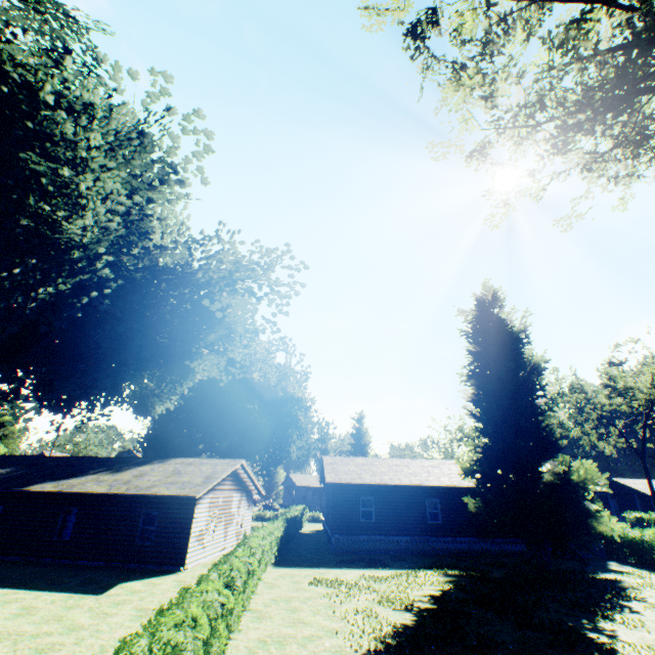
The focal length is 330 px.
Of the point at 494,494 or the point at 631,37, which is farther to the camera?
the point at 494,494

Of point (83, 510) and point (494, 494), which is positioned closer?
point (83, 510)

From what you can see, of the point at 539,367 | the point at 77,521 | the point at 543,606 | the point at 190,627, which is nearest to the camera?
the point at 190,627

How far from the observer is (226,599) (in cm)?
785

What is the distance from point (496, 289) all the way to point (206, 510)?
2760 centimetres

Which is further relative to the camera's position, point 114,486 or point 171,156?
point 114,486

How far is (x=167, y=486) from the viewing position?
1867 centimetres

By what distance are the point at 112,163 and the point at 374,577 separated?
2277cm

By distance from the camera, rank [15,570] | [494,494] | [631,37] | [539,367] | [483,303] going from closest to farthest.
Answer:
1. [631,37]
2. [15,570]
3. [494,494]
4. [539,367]
5. [483,303]

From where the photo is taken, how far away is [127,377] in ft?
53.6

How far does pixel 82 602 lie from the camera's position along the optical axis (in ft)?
40.5

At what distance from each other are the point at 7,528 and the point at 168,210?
20.6 meters

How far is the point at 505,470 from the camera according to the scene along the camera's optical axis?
72.7 feet

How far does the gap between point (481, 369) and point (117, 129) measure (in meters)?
25.8

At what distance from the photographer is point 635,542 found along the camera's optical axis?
2225 cm

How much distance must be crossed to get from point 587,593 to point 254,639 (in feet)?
50.6

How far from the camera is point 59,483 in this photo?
19.4 meters

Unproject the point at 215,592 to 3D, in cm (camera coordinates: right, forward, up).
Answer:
(-262, 765, -618)

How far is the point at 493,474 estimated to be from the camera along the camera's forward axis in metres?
22.6

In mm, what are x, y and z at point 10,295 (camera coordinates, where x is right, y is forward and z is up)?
(-10186, 10531, 1037)

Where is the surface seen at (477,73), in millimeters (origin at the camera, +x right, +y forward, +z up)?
(3466, 7570, 5879)

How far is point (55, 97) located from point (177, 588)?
20456mm

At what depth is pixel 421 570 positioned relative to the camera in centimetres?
1855
